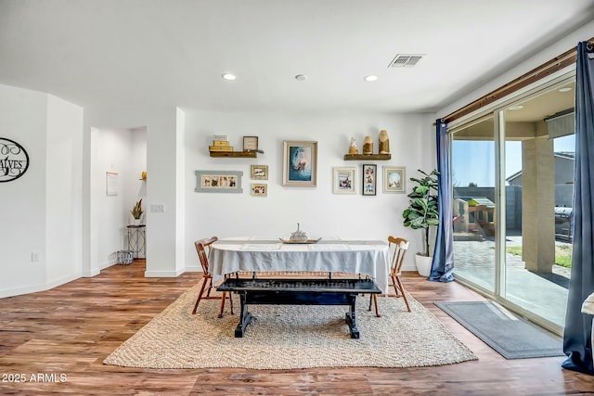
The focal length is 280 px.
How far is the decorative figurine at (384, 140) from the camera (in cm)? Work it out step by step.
Edge pixels: (383, 129), (384, 154)
Real size ~ 39.4 cm
Size in pixels = sqrt((384 - 383)**2 + (154 - 129)**2) = 25 px
Depth = focal length * real size / size in pixels = 280 * 39.4 / 25 = 441.3 cm
